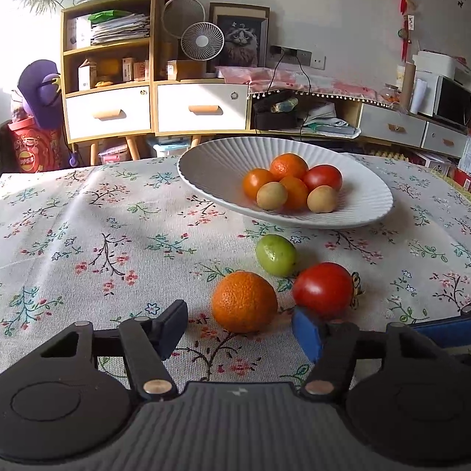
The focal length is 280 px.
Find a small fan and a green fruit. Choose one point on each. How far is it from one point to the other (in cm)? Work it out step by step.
Small fan: pixel (202, 40), depth ~ 87.9 cm
Green fruit: pixel (276, 255), depth ~ 17.7 cm
Difference in the image plane ~ 84.8 cm
Depth difference = 87.9 - 17.7 = 70.2 cm
Total distance = sqrt(difference in the image plane**2 + depth difference**2) = sqrt(84.8**2 + 70.2**2) = 110.1 cm
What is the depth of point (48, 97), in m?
0.800
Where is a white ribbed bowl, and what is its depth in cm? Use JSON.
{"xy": [210, 160], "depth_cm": 27.2}
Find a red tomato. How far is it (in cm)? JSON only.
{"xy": [323, 290], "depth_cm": 14.3}
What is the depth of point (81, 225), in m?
0.213
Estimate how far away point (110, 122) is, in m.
0.906
